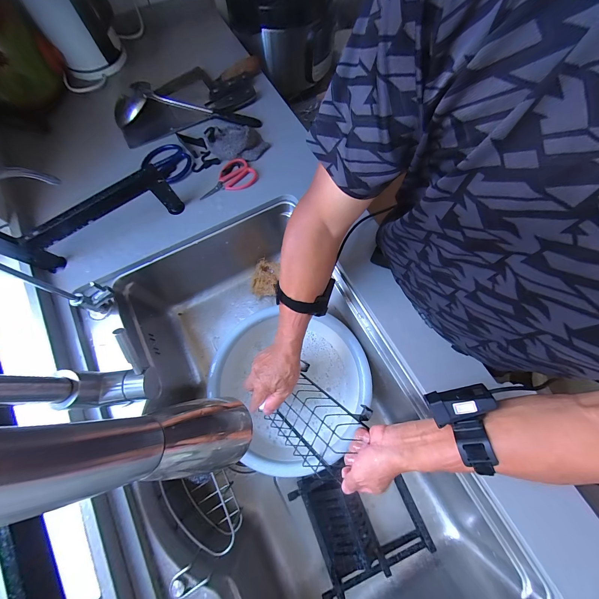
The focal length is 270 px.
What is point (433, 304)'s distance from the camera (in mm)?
345

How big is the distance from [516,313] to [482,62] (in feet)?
0.635

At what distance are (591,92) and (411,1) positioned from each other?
0.119m

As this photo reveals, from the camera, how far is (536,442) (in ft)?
0.960

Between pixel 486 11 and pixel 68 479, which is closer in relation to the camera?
pixel 68 479

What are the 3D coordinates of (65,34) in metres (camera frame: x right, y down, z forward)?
(-0.593, -0.670, 0.670)

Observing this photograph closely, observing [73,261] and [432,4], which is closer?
[432,4]

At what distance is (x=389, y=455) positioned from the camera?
361 millimetres

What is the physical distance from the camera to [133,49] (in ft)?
2.434

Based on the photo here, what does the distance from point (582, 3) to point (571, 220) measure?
0.342 ft

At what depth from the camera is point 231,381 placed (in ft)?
1.928

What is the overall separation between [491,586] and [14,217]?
3.459 feet

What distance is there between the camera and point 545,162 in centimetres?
15.5

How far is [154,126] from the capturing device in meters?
0.594

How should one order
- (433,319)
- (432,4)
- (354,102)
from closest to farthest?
(432,4) < (354,102) < (433,319)

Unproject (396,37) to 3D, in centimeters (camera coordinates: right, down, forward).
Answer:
(6.8, -18.3, 18.5)

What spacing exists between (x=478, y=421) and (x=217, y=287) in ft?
1.939

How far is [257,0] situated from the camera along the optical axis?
63.4cm

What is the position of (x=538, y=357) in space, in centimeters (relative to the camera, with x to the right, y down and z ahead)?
(22.8, 5.6, 25.3)

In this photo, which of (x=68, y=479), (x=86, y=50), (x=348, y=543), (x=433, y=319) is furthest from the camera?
(x=86, y=50)

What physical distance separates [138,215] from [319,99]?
2.174 feet

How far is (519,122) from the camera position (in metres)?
0.154

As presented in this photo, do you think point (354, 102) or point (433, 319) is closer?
point (354, 102)
